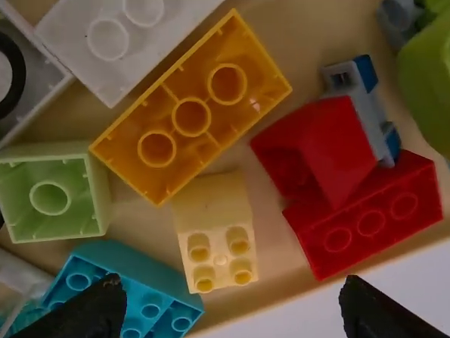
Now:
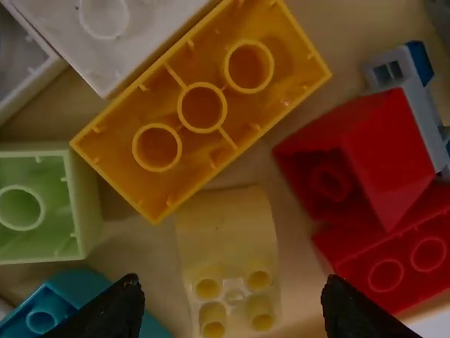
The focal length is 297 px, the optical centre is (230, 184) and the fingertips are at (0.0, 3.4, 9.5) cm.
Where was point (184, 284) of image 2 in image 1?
[181, 251]
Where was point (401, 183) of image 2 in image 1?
[347, 171]
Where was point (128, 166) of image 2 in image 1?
[135, 163]
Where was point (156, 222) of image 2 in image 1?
[158, 206]
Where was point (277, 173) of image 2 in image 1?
[254, 160]
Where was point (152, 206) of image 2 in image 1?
[155, 194]
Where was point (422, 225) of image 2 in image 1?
[364, 202]
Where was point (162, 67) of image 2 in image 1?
[160, 87]
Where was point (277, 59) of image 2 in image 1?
[250, 75]
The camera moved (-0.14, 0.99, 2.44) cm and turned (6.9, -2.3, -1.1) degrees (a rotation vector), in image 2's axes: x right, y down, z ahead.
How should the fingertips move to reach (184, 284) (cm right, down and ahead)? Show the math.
Same point in image 1: (181, 251)
Lens distortion: small
With the camera's turn undone = (181, 251) rotated by (-6.9, 2.3, 1.1) degrees = (190, 288)
Disparity in x = 190 - 184 = 6 px, too small to triangulate
Depth ≈ 9.6 cm
Right of the camera = (x - centre x) × depth / focal length = (184 - 230) × 9.6 / 297 = -1.5 cm
Down from the camera = (y - centre y) × depth / focal length = (284 - 184) × 9.6 / 297 = 3.2 cm
From the fingertips = (right, down, depth) - fingertips = (-1.5, 3.2, 9.6) - (0.0, 3.4, 9.5) = (-1.5, -0.2, 0.1) cm
Would closing now pinch that exact spot? yes
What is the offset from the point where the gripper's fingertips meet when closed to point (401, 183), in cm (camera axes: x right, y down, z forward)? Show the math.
Same point in image 1: (347, 171)
Lens distortion: small
With the camera's turn undone = (347, 171) rotated by (-6.9, 2.3, 1.1) degrees = (361, 209)
Disparity in x = 361 - 401 = -40 px
Pixels from centre = 361 - 230 = 131 px
Depth = (focal length × move right - pixels from centre × move ahead) / disparity = (297 × (-0.14) - 131 × 2.44) / (-40) = (-41.58 - 319.64) / (-40) = -361.22 / (-40) = 9.0 cm
Right of the camera = (x - centre x) × depth / focal length = (401 - 230) × 9.0 / 297 = 5.2 cm
Down from the camera = (y - centre y) × depth / focal length = (183 - 184) × 9.0 / 297 = 0.0 cm
From the fingertips = (right, down, depth) - fingertips = (5.2, 0.0, 9.0) - (0.0, 3.4, 9.5) = (5.2, -3.4, -0.5) cm
Would closing now pinch that exact spot? no
